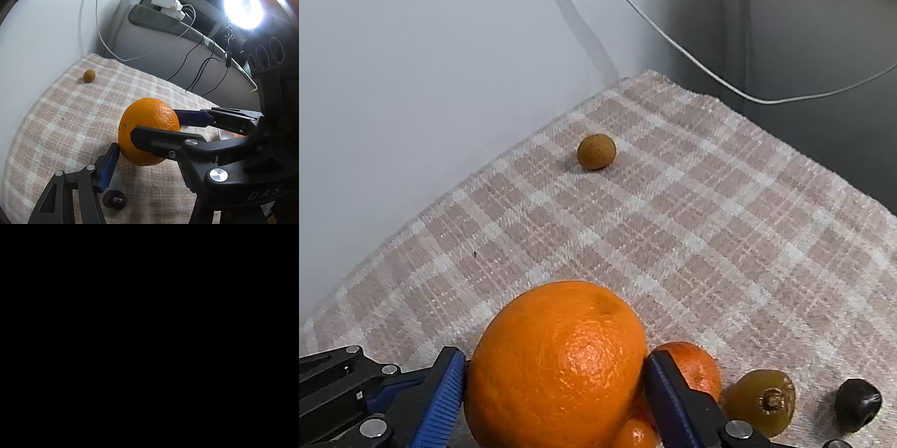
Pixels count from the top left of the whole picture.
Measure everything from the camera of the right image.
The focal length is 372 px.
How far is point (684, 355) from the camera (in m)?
0.143
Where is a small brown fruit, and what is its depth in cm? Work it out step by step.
Pixel: (596, 152)
Edges: (576, 152), (617, 152)
Apparent size = 617 − 576 = 41 px
True size ≈ 2.8 cm
Depth = focal length × true size ÷ apparent size = 372 × 2.8 ÷ 41 = 25.4 cm
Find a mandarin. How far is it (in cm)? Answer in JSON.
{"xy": [694, 369], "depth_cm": 13.8}
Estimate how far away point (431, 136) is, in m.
0.246
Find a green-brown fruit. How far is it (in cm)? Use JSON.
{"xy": [760, 400], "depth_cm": 12.6}
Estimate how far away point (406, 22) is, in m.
0.182
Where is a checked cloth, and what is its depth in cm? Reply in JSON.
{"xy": [760, 255], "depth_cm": 18.8}
